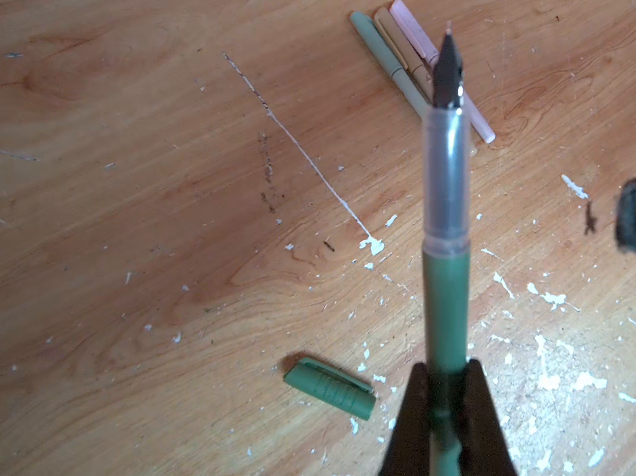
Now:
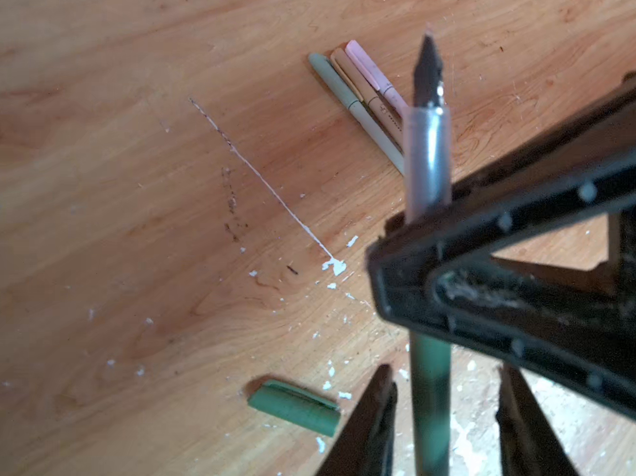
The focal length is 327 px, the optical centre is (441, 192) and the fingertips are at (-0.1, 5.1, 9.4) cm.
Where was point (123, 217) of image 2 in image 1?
[158, 179]
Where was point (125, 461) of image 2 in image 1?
[164, 425]
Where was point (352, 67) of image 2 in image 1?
[397, 30]
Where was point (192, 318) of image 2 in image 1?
[228, 288]
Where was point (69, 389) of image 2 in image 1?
[108, 350]
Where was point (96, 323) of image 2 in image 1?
[133, 287]
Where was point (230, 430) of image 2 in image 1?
[265, 403]
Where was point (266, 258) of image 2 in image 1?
[302, 232]
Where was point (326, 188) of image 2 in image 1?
[365, 162]
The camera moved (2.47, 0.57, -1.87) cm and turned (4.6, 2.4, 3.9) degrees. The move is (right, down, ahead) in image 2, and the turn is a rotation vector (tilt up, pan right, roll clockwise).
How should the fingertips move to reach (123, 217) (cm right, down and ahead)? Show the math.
Same point in image 1: (158, 179)
Lens distortion: small
With the camera's turn undone = (158, 179) rotated by (-4.6, -2.4, -3.9) degrees = (133, 226)
Shift in x = 133 - 123 = 10 px
Pixels from centre = 133 - 441 = -308 px
Depth = (focal length * move right - pixels from centre * move ahead) / shift = (327 * 2.47 - (-308) * (-1.87)) / 10 = (807.69 - 575.96) / 10 = 231.73 / 10 = 23.2 cm
Right of the camera ~ -22.7 cm
Down from the camera ~ 1.7 cm
From the fingertips = (right, down, depth) - fingertips = (-22.7, 1.7, 23.2) - (-0.1, 5.1, 9.4) = (-22.6, -3.4, 13.8) cm
Would the fingertips close on that exact spot? no
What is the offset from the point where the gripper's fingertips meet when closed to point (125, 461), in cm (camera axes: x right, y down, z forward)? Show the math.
Same point in image 1: (164, 425)
Lens distortion: small
With the camera's turn undone = (164, 425) rotated by (-4.6, -2.4, -3.9) degrees = (139, 499)
Shift in y = 499 - 461 = 38 px
Pixels from centre = 499 - 192 = 307 px
Depth = (focal length * move down - pixels from centre * move ahead) / shift = (327 * 0.57 - 307 * (-1.87)) / 38 = (186.39 - (-574.09)) / 38 = 760.48 / 38 = 20.0 cm
Right of the camera ~ -19.3 cm
Down from the camera ~ 15.4 cm
From the fingertips = (right, down, depth) - fingertips = (-19.3, 15.4, 20.0) - (-0.1, 5.1, 9.4) = (-19.2, 10.3, 10.6) cm
Would the fingertips close on that exact spot? no
